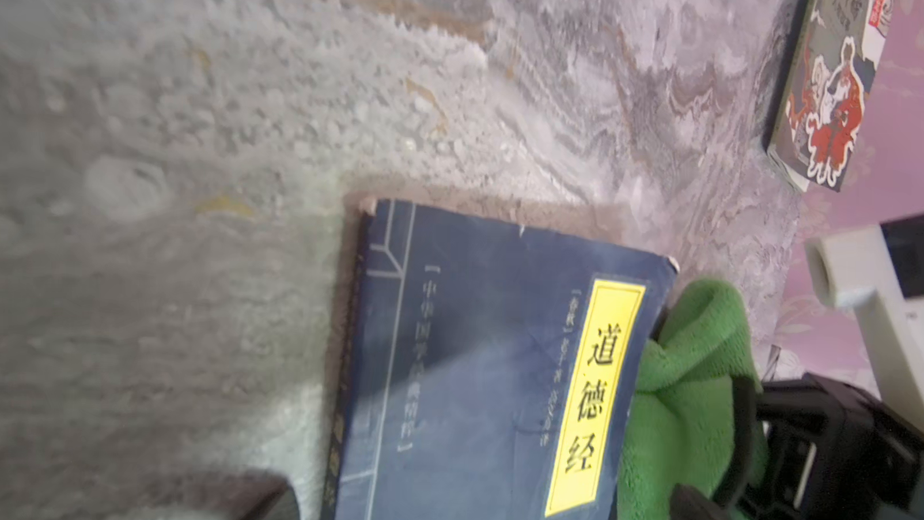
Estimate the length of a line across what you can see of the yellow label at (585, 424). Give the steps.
Real size: about 9.6 cm
Endpoints: (565, 511), (620, 282)
Apparent size = sqrt((620 - 565)^2 + (511 - 282)^2) = 236 px
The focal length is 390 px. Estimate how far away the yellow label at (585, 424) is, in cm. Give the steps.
Distance from the camera = focal length * real size / apparent size = 390 * 9.6 / 236 = 15.9 cm
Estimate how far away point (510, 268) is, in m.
0.118
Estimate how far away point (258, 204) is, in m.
0.078
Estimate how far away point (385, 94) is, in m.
0.090
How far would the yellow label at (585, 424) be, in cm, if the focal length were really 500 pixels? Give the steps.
Distance from the camera = focal length * real size / apparent size = 500 * 9.6 / 236 = 20.3 cm
